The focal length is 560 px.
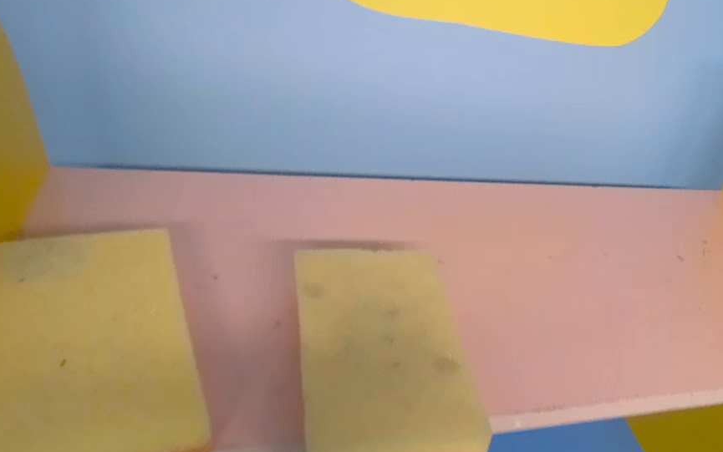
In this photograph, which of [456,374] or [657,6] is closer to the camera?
[456,374]

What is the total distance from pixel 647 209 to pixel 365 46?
0.23m

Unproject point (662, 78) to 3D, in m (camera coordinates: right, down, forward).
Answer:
(0.262, -0.118, 0.466)

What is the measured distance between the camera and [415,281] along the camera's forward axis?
0.27 m

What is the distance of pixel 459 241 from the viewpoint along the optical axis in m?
0.32

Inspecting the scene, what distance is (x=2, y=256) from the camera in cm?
26.3

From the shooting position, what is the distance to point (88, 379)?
0.719 feet

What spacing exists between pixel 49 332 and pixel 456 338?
6.16 inches

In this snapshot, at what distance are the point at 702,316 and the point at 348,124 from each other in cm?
29.1

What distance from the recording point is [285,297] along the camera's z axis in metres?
0.28

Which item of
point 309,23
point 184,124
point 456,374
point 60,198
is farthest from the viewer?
point 184,124

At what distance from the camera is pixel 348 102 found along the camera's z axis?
1.493ft

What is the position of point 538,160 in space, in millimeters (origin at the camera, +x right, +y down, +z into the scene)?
(162, -53, 497)

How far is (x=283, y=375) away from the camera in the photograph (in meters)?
0.24

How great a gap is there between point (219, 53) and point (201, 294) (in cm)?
20.6

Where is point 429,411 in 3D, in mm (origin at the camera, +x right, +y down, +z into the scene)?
(27, 68, 213)

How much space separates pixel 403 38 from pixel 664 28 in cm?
21.6

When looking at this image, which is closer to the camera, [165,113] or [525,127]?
[165,113]

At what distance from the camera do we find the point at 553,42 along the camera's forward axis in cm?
44.1

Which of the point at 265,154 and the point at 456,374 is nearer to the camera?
the point at 456,374

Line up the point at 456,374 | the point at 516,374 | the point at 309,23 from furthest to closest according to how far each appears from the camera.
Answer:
the point at 309,23 → the point at 516,374 → the point at 456,374

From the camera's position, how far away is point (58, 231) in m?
0.30

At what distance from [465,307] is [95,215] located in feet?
0.62
